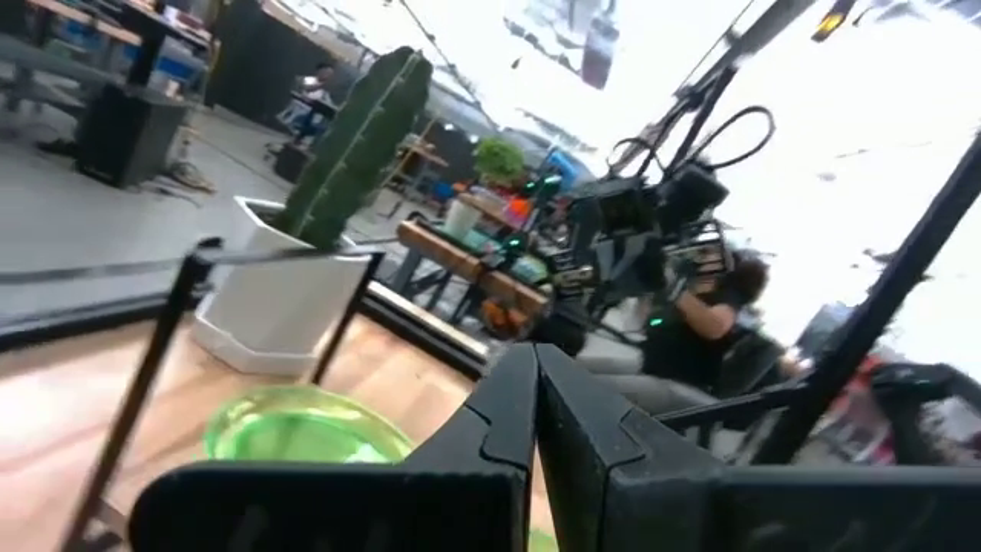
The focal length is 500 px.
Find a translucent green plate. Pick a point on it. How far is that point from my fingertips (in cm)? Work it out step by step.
Where the fingertips would meet: at (539, 366), depth ≈ 11.0 cm
Translucent green plate: at (292, 422), depth ≈ 37.4 cm
Ahead = object depth - fingertip depth = 37.4 - 11.0 = 26.4 cm
Right of the fingertips ≈ -16.3 cm
Down from the fingertips ≈ 8.9 cm
Total distance = √(ahead² + right² + down²) = √(26.4² + (-16.3)² + 8.9²) = 32.3 cm
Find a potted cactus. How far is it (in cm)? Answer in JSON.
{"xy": [270, 312], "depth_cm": 48.0}
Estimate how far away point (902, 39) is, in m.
2.763
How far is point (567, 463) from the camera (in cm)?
7.7
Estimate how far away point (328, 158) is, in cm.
49.1
